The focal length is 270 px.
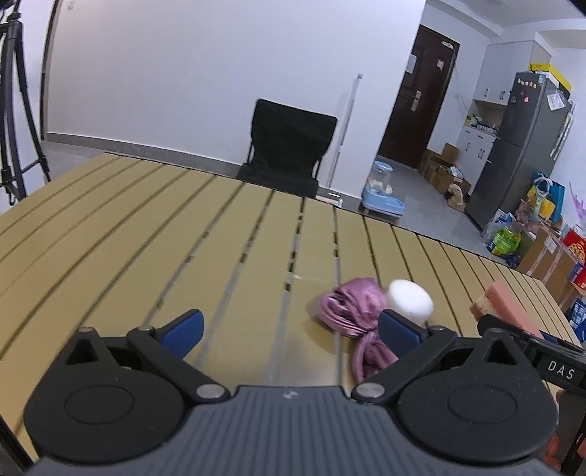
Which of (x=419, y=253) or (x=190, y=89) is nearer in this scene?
(x=419, y=253)

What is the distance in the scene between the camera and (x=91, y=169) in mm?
428

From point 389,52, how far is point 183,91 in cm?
130.3

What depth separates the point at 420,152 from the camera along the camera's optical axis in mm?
3603

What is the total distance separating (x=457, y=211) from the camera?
2.687 metres

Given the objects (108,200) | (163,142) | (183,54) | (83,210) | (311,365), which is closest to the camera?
(311,365)

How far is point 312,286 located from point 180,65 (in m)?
1.768

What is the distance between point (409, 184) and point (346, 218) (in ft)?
9.373

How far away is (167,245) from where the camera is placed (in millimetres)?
314

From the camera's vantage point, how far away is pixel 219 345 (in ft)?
0.734

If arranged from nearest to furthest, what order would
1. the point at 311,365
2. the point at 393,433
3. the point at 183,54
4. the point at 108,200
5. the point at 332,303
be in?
the point at 393,433
the point at 311,365
the point at 332,303
the point at 108,200
the point at 183,54

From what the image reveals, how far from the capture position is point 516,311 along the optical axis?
168 mm

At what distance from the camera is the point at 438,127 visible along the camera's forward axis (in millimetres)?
3358

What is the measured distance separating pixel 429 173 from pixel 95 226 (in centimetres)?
391.1

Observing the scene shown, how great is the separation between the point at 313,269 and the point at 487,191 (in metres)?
2.862

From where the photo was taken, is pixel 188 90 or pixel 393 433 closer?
pixel 393 433

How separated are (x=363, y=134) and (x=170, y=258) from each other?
1.517m

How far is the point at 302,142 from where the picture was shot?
3.734 ft

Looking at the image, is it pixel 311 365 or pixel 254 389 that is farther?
pixel 311 365

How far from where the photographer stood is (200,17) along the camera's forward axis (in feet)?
3.932

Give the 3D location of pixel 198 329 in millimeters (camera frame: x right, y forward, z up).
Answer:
(-46, 126, -42)

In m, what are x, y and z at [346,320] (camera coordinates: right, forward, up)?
(0.052, 0.253, -0.073)

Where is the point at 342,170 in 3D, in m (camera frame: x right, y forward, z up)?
(0.320, 1.664, 0.468)
